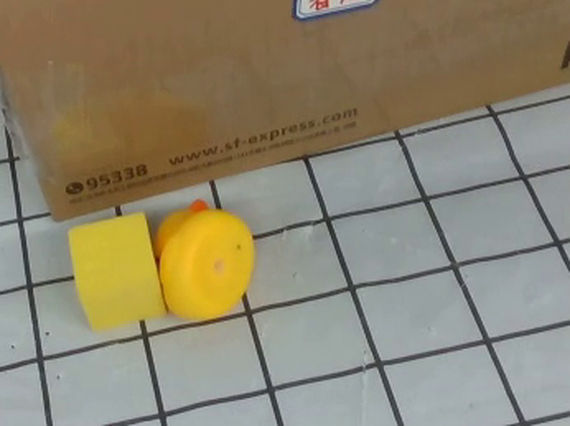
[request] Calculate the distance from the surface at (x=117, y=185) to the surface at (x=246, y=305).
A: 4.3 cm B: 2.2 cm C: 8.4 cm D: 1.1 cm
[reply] C
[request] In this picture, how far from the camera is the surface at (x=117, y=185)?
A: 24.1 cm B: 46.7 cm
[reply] B
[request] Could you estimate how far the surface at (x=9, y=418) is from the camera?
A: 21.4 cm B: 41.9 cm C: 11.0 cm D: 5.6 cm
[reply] B
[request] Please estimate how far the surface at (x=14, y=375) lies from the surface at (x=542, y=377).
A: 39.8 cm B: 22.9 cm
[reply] B
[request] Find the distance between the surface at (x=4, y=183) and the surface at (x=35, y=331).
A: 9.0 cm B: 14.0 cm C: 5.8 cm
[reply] A
